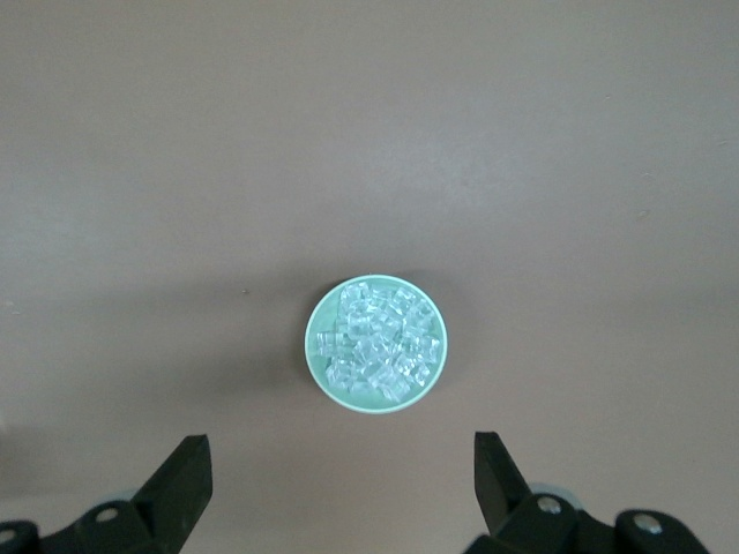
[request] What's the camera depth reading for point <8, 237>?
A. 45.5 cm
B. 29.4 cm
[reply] A. 45.5 cm
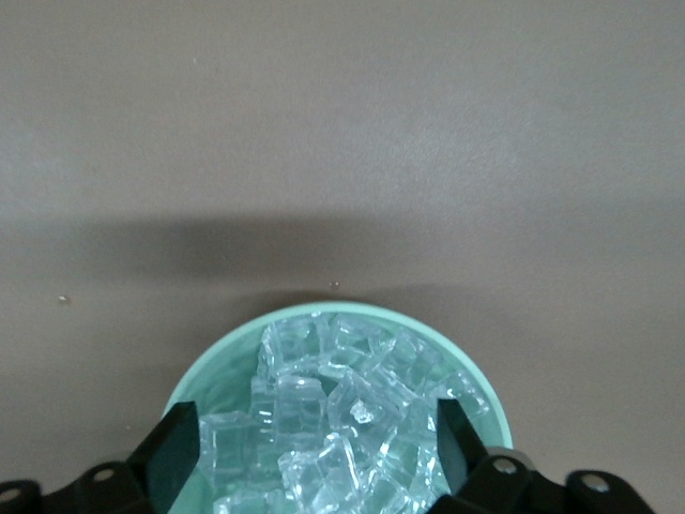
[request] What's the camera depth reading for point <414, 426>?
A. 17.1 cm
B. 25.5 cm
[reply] A. 17.1 cm
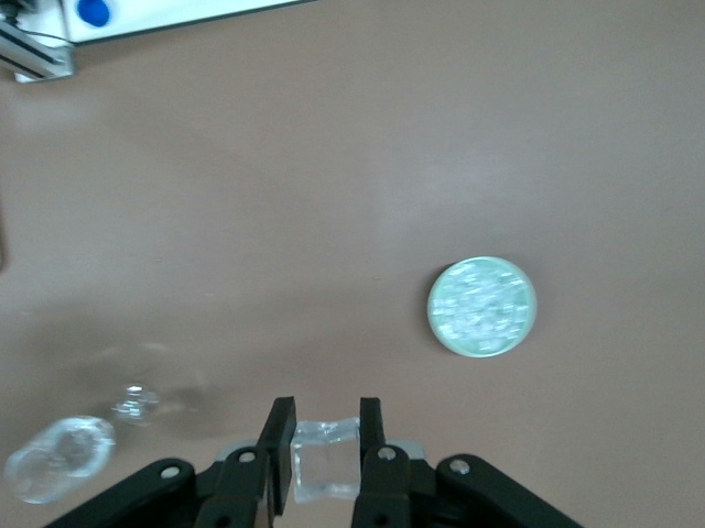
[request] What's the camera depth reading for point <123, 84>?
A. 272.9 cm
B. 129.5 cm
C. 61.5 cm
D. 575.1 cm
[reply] C. 61.5 cm
